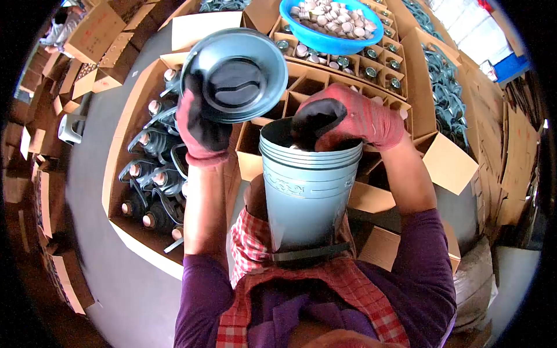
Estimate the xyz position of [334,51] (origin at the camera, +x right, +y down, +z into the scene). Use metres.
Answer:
(0.223, -0.471, 0.535)

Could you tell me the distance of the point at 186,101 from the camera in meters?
0.18

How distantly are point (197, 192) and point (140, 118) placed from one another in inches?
21.60

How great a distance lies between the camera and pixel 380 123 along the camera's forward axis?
0.588ft

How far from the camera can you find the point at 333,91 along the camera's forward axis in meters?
0.18

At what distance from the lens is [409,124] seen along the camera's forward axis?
0.52 metres

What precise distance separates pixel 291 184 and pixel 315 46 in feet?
1.99

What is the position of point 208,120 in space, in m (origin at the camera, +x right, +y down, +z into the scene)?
(-0.086, -0.070, 0.210)

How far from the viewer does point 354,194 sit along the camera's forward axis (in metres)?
0.56

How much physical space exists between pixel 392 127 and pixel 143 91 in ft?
2.54

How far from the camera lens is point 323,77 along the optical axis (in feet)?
1.80

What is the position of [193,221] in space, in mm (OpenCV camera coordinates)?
(-129, 72, 257)

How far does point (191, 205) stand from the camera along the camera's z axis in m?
0.26

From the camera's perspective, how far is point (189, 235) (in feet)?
0.86

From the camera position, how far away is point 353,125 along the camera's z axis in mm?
177
